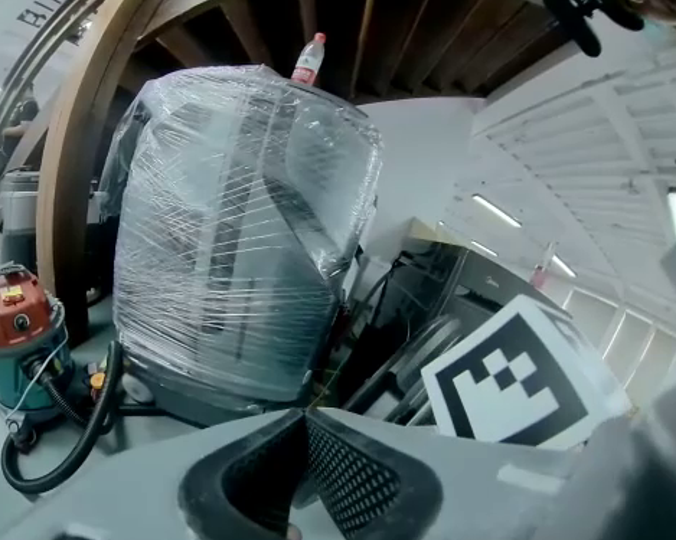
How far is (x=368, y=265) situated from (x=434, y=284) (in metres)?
0.949

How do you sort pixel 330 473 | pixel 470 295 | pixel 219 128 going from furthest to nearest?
pixel 470 295 → pixel 219 128 → pixel 330 473

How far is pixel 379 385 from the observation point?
22.3 centimetres

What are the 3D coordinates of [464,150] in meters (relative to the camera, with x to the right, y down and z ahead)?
(1.209, -1.143, 1.878)

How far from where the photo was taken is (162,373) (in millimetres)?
467

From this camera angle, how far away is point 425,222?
1.977 m

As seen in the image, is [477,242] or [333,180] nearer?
[333,180]

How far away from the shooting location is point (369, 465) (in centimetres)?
5.8

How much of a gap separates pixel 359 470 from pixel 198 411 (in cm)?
72.8

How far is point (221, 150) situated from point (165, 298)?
14.64 inches

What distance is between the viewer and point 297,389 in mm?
585

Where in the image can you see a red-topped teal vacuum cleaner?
[12, 330]

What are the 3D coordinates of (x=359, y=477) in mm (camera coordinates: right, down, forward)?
(11, 75, 59)

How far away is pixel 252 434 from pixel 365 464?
47mm

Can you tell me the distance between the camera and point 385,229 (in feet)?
6.279

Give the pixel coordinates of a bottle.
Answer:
[306,58]

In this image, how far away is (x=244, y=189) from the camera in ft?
1.390

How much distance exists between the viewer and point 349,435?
0.242 feet

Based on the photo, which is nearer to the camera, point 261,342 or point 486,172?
point 261,342

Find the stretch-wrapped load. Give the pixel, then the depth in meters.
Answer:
[238, 228], 0.434 meters
